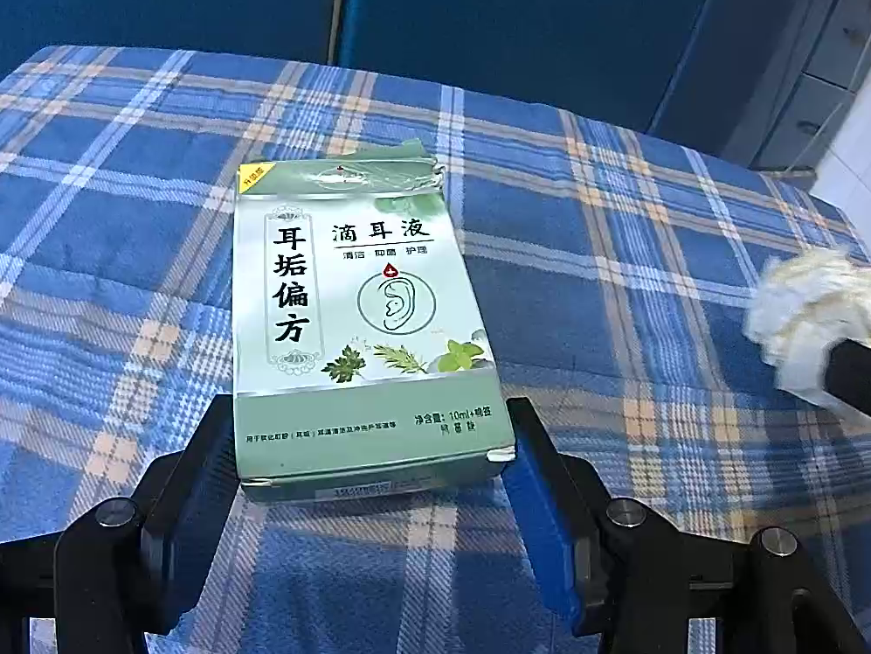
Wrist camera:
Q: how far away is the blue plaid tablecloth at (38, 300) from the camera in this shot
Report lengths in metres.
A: It's 0.152 metres away.
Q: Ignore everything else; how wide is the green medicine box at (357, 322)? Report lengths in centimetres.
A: 5.5 centimetres wide.
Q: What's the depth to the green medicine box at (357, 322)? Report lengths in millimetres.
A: Approximately 117 millimetres.
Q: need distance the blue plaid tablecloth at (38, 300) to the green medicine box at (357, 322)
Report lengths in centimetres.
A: That's roughly 11.3 centimetres.
